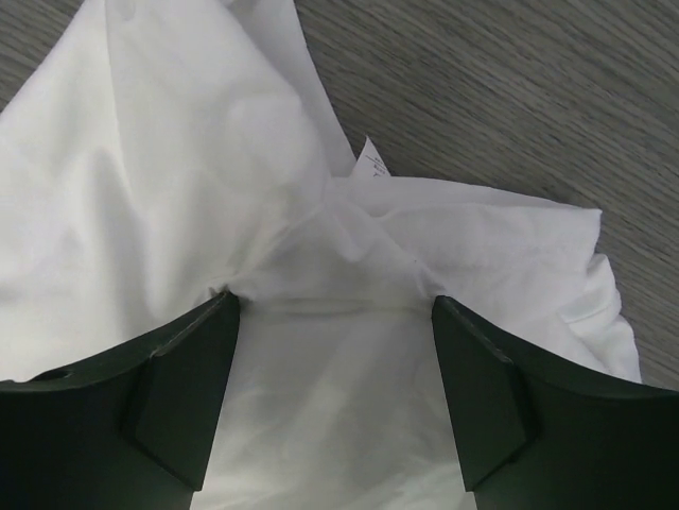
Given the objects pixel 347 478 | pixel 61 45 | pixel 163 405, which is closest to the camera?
pixel 163 405

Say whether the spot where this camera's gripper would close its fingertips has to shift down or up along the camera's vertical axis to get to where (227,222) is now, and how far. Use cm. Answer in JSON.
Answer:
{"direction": "up", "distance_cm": 2.9}

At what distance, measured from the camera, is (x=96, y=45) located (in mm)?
128

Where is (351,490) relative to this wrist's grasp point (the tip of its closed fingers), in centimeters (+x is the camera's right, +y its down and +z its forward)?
(0.7, 6.8, 0.1)

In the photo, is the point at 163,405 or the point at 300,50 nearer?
the point at 163,405

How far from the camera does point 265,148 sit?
13.3 centimetres

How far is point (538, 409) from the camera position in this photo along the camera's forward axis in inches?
2.83

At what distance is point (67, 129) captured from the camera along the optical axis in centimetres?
13.2

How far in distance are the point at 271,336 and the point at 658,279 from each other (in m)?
0.154

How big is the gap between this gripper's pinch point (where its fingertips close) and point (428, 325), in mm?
35

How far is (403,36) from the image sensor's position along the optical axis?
0.146 meters

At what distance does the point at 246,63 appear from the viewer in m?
0.129

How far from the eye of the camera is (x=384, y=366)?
148mm

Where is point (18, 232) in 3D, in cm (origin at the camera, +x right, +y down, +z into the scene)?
(-10.7, -0.7, 13.6)

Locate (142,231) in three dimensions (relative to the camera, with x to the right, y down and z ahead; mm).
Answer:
(-66, -8, 137)

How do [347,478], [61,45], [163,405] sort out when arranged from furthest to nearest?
[347,478], [61,45], [163,405]

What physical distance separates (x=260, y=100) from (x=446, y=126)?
0.220 feet

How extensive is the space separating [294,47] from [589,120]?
11.2cm

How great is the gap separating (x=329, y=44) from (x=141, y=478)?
0.138m

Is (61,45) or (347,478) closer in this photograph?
(61,45)

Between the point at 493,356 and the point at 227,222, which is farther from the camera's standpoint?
the point at 227,222

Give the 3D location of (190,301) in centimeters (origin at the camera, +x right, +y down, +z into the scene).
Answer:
(-5.2, 1.6, 14.3)

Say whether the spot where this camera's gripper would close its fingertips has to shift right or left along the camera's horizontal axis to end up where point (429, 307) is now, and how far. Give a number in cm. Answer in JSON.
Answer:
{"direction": "right", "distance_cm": 3.4}

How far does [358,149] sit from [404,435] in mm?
104

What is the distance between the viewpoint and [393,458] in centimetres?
14.9

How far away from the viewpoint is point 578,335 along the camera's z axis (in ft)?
0.507

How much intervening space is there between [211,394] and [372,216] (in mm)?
76
